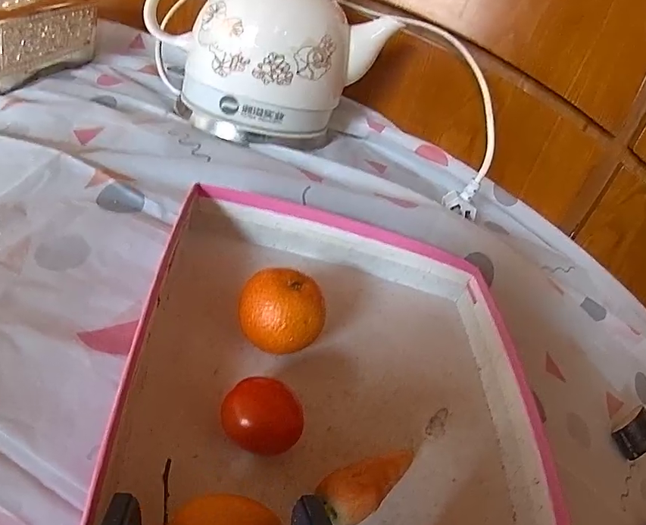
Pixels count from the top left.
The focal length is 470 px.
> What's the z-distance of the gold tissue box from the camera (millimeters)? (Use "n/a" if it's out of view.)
Roughly 368 mm.
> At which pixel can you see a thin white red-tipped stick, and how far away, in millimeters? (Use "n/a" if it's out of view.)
n/a
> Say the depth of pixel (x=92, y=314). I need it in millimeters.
The depth is 191 mm.
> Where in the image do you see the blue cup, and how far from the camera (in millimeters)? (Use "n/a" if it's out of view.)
n/a
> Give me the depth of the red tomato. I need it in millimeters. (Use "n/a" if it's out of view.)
153 mm from the camera.
